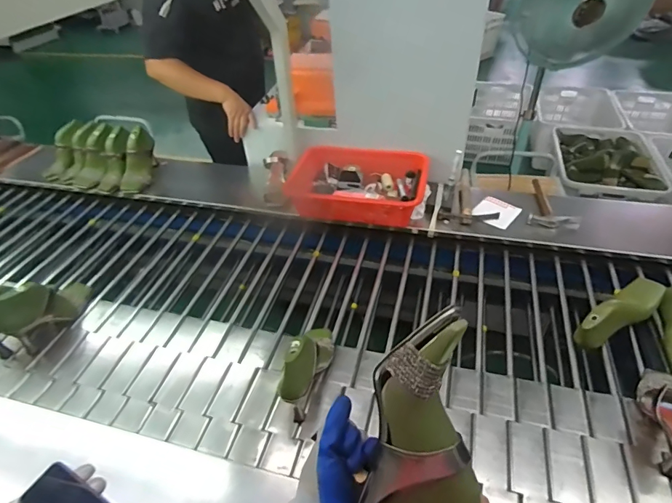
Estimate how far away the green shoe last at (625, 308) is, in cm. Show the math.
Edges: (575, 342), (663, 285)
True size: about 22.6 cm
Apparent size = sqrt((663 - 575)^2 + (342 - 285)^2) = 105 px
Focal length: about 410 px
Distance = focal length * true size / apparent size = 410 * 22.6 / 105 = 88.2 cm
